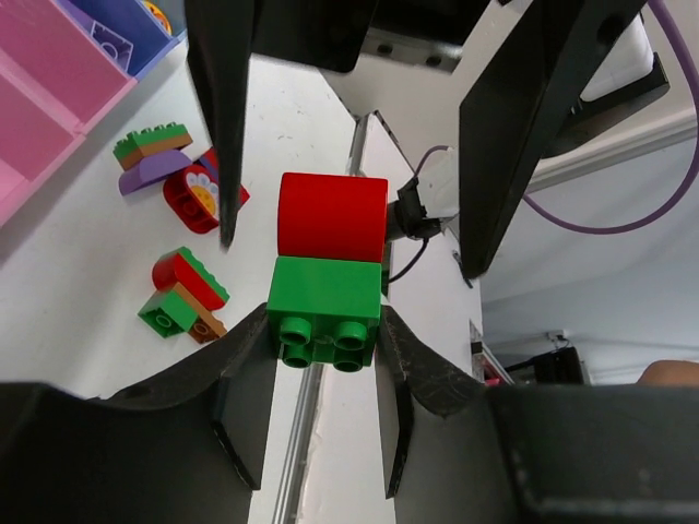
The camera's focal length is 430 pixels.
At what distance from the camera does the surface at [366, 311] appear?

Its depth is about 11.8 centimeters.

What is the Euclidean distance between the surface at [166, 294] and the surface at [563, 367]?

roughly 214.3 centimeters

How far from the camera would you say the surface at [437, 388] is?

7.7 centimeters, roughly.

